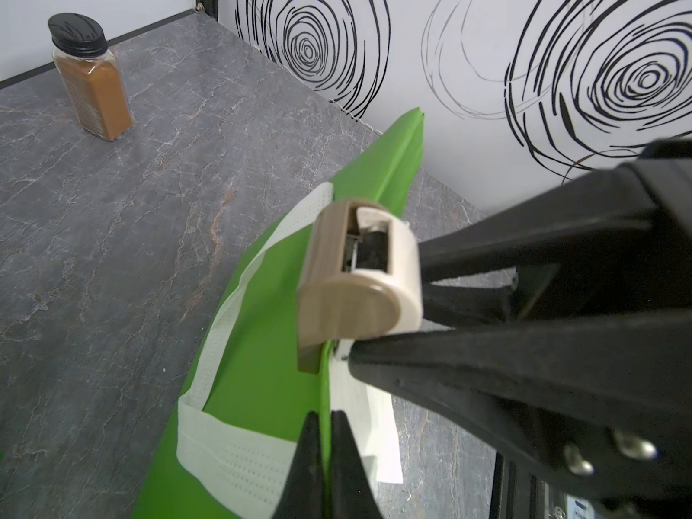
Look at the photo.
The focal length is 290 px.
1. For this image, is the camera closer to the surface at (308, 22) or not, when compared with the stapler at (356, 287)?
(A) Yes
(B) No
B
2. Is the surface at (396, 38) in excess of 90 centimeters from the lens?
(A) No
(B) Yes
A
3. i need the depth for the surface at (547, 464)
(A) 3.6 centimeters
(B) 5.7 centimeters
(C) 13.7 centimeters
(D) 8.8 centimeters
D
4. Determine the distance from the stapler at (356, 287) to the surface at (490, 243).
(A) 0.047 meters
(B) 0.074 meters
A
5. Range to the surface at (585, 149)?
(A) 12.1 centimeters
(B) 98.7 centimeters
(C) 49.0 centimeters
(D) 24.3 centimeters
C
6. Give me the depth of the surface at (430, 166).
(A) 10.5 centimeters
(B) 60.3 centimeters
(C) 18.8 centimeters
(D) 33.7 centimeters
B
